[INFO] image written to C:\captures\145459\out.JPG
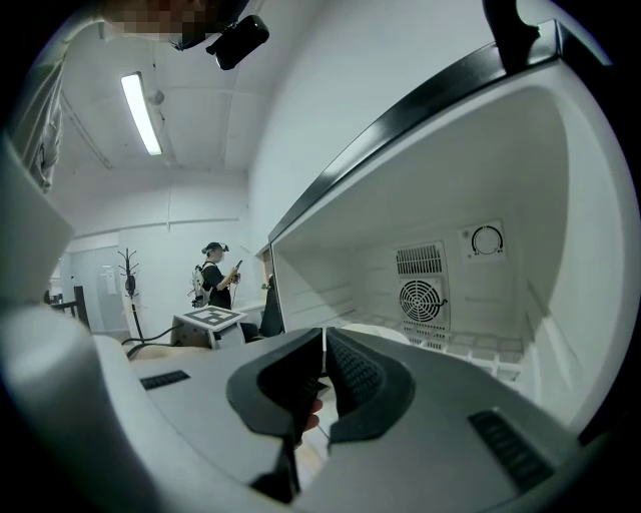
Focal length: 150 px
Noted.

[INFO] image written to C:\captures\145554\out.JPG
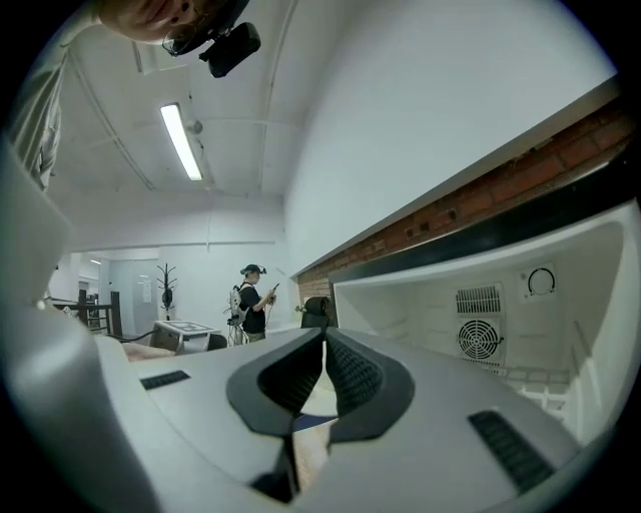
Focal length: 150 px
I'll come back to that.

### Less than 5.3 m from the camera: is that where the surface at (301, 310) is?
Yes

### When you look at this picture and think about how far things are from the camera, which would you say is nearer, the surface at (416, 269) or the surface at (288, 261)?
The surface at (416, 269)

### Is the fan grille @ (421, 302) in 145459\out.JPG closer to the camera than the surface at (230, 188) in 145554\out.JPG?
Yes

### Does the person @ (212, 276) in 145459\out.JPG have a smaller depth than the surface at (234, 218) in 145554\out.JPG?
Yes

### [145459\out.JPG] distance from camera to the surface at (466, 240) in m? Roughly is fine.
0.2 m

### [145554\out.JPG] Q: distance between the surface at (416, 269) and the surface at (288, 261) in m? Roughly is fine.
2.5 m

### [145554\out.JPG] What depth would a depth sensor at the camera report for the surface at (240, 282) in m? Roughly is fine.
2.4 m

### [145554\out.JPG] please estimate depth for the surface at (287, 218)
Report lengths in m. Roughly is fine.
2.5 m

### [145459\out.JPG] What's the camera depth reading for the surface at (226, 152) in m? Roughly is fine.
1.9 m

